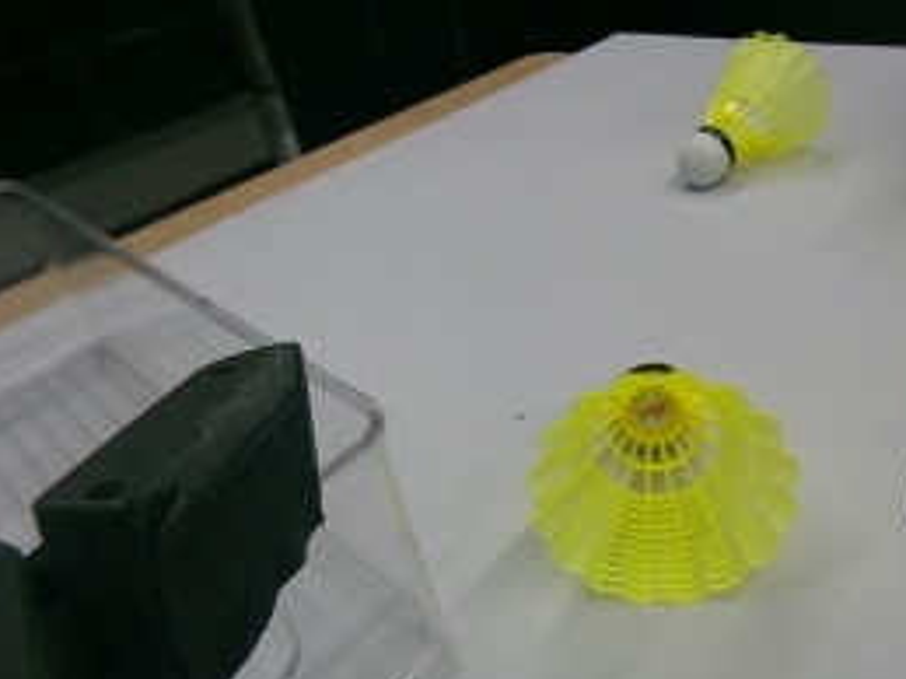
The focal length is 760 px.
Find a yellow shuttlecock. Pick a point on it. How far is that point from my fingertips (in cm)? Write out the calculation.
Where the fingertips would meet: at (600, 387), depth ≈ 10.8 cm
Yellow shuttlecock: at (666, 470), depth ≈ 21.3 cm
Ahead = object depth - fingertip depth = 21.3 - 10.8 = 10.5 cm
Right of the fingertips ≈ 2.3 cm
Down from the fingertips ≈ 1.9 cm
Total distance = sqrt(ahead^2 + right^2 + down^2) = sqrt(10.5^2 + 2.3^2 + 1.9^2) = 10.9 cm
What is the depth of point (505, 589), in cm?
21.4
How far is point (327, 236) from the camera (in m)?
0.411
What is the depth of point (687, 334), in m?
0.302
